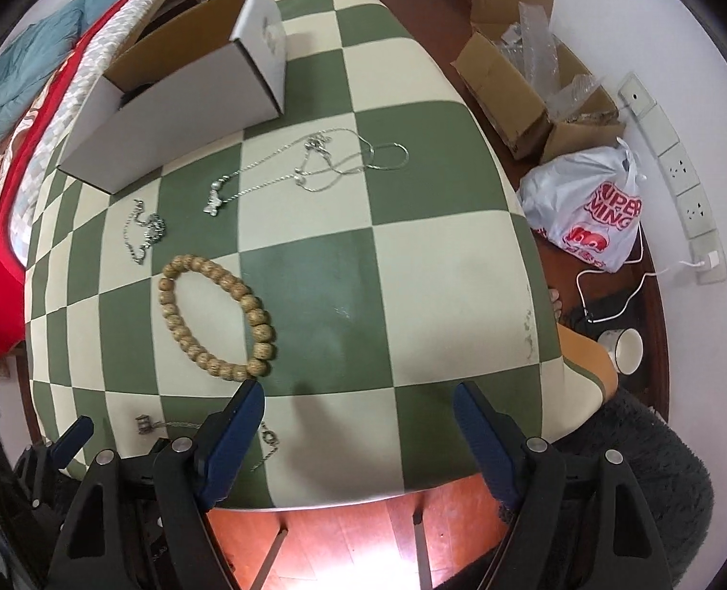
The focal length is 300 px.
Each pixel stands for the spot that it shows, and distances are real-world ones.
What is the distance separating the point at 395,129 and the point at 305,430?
170 mm

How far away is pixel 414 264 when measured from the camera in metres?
0.139

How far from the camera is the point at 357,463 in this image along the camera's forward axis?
0.130 meters

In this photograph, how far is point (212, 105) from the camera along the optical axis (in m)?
0.133

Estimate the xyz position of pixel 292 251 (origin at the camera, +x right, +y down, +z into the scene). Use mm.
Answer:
(-36, -22, 148)

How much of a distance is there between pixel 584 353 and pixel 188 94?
0.307 m

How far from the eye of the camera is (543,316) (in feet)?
0.419

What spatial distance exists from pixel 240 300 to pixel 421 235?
0.097 meters

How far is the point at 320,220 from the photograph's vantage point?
14.8cm

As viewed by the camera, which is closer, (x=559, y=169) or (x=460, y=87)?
(x=559, y=169)

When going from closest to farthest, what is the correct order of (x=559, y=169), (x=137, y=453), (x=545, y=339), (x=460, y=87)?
1. (x=545, y=339)
2. (x=137, y=453)
3. (x=559, y=169)
4. (x=460, y=87)

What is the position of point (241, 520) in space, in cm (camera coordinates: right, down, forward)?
(-31.0, 57.2, 54.2)

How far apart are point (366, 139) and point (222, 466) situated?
0.166m

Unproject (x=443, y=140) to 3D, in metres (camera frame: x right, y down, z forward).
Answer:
(0.045, -0.086, 0.145)

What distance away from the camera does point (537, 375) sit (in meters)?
0.124

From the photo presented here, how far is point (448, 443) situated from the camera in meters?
0.126

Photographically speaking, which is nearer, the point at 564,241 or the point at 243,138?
the point at 243,138

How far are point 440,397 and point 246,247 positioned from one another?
12.6 centimetres

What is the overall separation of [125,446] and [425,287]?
9.61 inches

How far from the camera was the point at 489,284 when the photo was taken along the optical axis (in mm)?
133

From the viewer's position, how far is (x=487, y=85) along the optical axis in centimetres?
47.2

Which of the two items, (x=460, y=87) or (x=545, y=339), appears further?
(x=460, y=87)

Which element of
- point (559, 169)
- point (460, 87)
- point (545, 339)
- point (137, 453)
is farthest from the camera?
point (460, 87)
